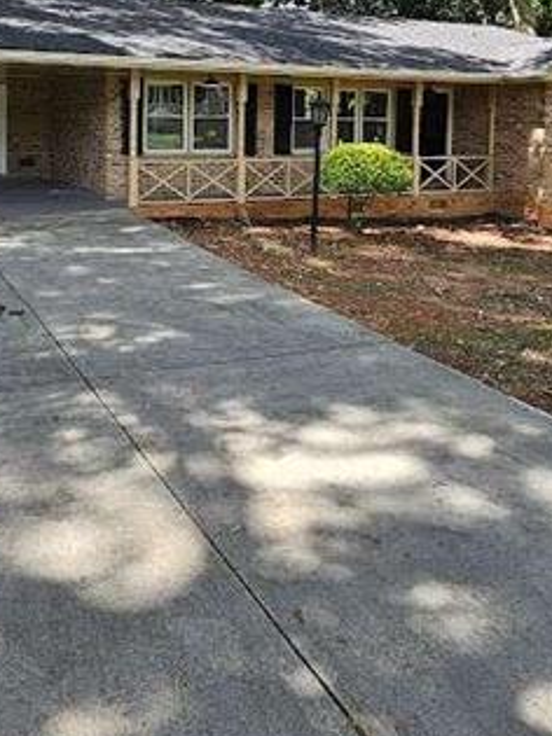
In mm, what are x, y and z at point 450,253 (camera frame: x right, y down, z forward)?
(2193, -1536, 10458)

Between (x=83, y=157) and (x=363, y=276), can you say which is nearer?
(x=363, y=276)

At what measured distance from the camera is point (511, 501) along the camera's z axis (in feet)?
12.6

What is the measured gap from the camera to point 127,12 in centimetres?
1290

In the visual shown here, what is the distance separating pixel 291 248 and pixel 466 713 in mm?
7635

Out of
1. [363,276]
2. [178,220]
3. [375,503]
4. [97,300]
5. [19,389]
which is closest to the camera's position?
[375,503]

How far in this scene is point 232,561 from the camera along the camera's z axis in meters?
3.21

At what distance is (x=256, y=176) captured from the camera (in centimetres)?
1239

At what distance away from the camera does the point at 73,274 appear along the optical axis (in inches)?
293

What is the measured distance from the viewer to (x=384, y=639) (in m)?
2.89

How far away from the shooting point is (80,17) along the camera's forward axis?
11.9m

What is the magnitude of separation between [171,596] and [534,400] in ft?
9.59

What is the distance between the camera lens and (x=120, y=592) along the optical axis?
117 inches

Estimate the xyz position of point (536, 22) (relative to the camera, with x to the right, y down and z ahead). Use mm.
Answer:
(7647, -10133, 22626)

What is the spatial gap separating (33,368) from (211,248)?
4588 mm

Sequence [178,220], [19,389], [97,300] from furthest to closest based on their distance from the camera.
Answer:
[178,220]
[97,300]
[19,389]

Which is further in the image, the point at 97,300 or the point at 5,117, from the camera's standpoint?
the point at 5,117

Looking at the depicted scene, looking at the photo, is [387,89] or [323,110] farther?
[387,89]

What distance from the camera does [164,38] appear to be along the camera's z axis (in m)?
11.5

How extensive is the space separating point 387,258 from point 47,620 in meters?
7.53

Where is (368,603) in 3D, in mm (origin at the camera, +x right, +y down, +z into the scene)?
(292, 751, 3056)

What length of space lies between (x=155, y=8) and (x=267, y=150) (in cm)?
402

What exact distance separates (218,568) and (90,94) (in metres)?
11.0
